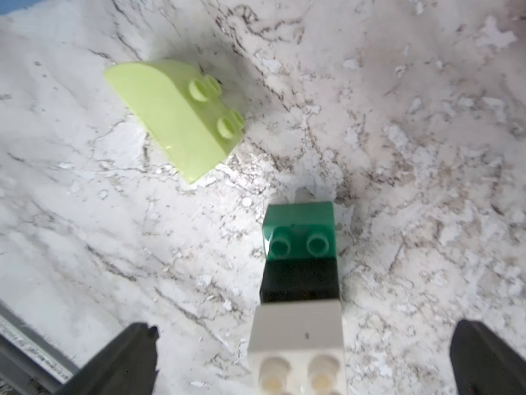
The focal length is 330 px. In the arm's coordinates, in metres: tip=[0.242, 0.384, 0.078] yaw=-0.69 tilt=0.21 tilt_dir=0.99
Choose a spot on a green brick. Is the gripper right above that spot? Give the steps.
Green brick: at (300, 227)
Going straight down, the gripper lands at: (300, 252)
Offset right in the picture ≈ 0.000 m
Offset up in the picture ≈ 0.010 m
Picture right, in the arm's axes = (cos(yaw), sin(yaw)) = (cos(-0.69), sin(-0.69)) = (0.771, -0.637)
Picture up, in the arm's axes = (-sin(yaw), cos(yaw)) = (0.637, 0.771)
Move = offset right × picture right + offset up × picture up = 0.000 × (0.771, -0.637) + 0.010 × (0.637, 0.771) = (0.006, 0.008) m
Target = tip + move = (0.242, 0.384) + (0.006, 0.008) = (0.248, 0.392) m
Length of the move = √(0.006² + 0.008²) = 0.010 m
Lined up (within 0.02 m)? 0.010 < 0.02, so yes
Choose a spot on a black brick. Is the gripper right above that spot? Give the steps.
Black brick: at (300, 285)
Going straight down, the gripper lands at: (300, 252)
Offset right in the picture ≈ 0.000 m
Offset up in the picture ≈ -0.006 m
Picture right, in the arm's axes = (cos(yaw), sin(yaw)) = (cos(-0.69), sin(-0.69)) = (0.771, -0.637)
Picture up, in the arm's axes = (-sin(yaw), cos(yaw)) = (0.637, 0.771)
Move = offset right × picture right + offset up × picture up = 0.000 × (0.771, -0.637) + (-0.006) × (0.637, 0.771) = (-0.004, -0.005) m
Target = tip + move = (0.242, 0.384) + (-0.004, -0.005) = (0.238, 0.379) m
Length of the move = √((-0.004)² + (-0.005)²) = 0.006 m
Lined up (within 0.02 m)? 0.006 < 0.02, so yes
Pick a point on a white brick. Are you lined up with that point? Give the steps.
White brick: at (300, 338)
Going straight down, the gripper lands at: (300, 252)
Offset right in the picture ≈ 0.001 m
Offset up in the picture ≈ -0.009 m
Picture right, in the arm's axes = (cos(yaw), sin(yaw)) = (cos(-0.69), sin(-0.69)) = (0.771, -0.637)
Picture up, in the arm's axes = (-sin(yaw), cos(yaw)) = (0.637, 0.771)
Move = offset right × picture right + offset up × picture up = 0.001 × (0.771, -0.637) + (-0.009) × (0.637, 0.771) = (-0.005, -0.008) m
Target = tip + move = (0.242, 0.384) + (-0.005, -0.008) = (0.237, 0.376) m
Length of the move = √((-0.005)² + (-0.008)²) = 0.009 m
Lined up (within 0.02 m)? 0.009 < 0.02, so yes
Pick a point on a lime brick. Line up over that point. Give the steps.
Lime brick: at (173, 116)
Going straight down, the gripper lands at: (300, 252)
Offset right in the picture ≈ -0.046 m
Offset up in the picture ≈ 0.056 m
Picture right, in the arm's axes = (cos(yaw), sin(yaw)) = (cos(-0.69), sin(-0.69)) = (0.771, -0.637)
Picture up, in the arm's axes = (-sin(yaw), cos(yaw)) = (0.637, 0.771)
Move = offset right × picture right + offset up × picture up = -0.046 × (0.771, -0.637) + 0.056 × (0.637, 0.771) = (0.000, 0.072) m
Target = tip + move = (0.242, 0.384) + (0.000, 0.072) = (0.242, 0.456) m
Length of the move = √(0.000² + 0.072²) = 0.072 m
Lined up before moving (within 0.02 m)? 0.072 ≥ 0.02, so no
